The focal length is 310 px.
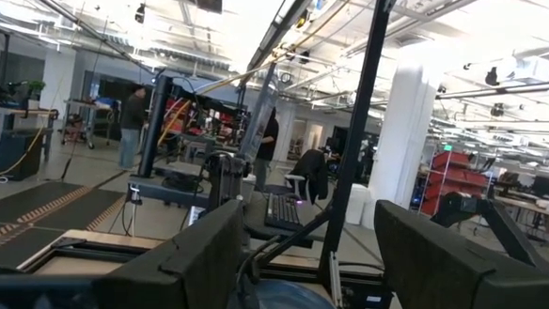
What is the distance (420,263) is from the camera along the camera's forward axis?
2.96 inches

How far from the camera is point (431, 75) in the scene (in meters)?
3.96

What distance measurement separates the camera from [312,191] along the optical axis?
11.477 ft

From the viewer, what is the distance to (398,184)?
396.2 centimetres

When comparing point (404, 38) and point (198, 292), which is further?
point (404, 38)

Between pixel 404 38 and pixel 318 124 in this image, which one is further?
pixel 318 124

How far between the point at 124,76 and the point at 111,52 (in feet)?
1.48

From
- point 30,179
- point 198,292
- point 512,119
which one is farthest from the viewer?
point 512,119

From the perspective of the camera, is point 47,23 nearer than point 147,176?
No

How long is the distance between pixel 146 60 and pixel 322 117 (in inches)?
129.94

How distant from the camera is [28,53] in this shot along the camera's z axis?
16.505ft

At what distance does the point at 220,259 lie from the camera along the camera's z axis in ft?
0.26

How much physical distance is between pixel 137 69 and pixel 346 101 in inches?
147.70

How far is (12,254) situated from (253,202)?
194.7cm

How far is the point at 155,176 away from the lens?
1241 mm

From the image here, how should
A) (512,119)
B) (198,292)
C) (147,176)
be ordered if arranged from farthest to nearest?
(512,119)
(147,176)
(198,292)

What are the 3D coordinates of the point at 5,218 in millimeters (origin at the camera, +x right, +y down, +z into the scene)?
(-2354, 560, 2685)

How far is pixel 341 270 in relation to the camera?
970 millimetres

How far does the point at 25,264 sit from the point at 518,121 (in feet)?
20.49

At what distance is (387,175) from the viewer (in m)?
4.10

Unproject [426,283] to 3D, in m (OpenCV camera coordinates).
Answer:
(0.037, 0.032, 0.073)

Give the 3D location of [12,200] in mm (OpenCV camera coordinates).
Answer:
(-2622, 462, 3078)

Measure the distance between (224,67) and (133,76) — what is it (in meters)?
1.60
